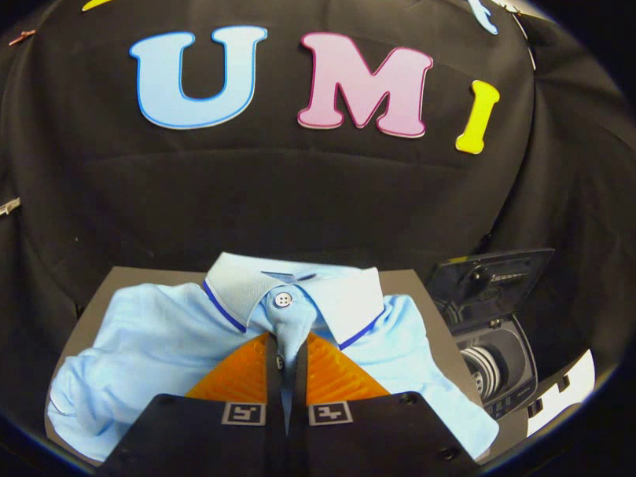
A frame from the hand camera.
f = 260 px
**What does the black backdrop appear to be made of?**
It appears to be made of fabric.

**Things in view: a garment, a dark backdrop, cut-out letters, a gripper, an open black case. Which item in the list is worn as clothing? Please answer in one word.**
Garment

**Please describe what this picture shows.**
A gripper with orange pads is positioned at the front of a light blue collared shirt lying on a flat board, with an open black case to the right and colorful letters on a black cloth behind.

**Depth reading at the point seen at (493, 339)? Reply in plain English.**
Estimated at 45.9 centimeters.

